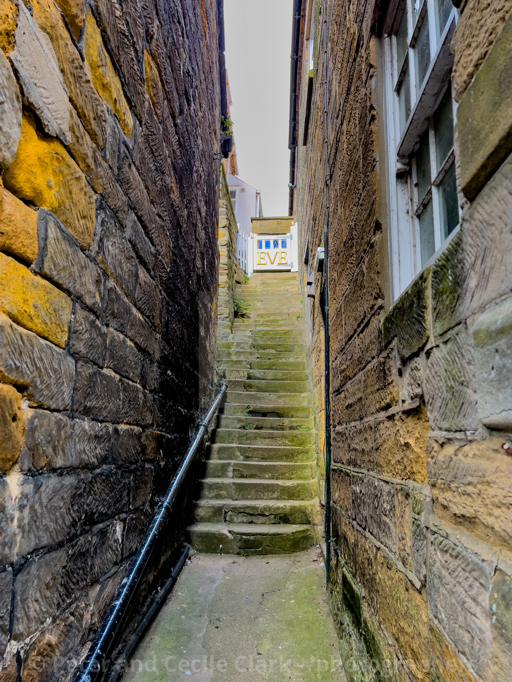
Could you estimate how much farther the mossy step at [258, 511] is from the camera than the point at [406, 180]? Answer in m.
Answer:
2.1
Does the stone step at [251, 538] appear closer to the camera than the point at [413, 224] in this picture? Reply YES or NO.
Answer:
NO.
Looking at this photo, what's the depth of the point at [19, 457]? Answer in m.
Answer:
1.9
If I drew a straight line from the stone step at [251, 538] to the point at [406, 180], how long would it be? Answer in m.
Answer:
3.2
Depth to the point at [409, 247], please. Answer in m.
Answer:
2.4
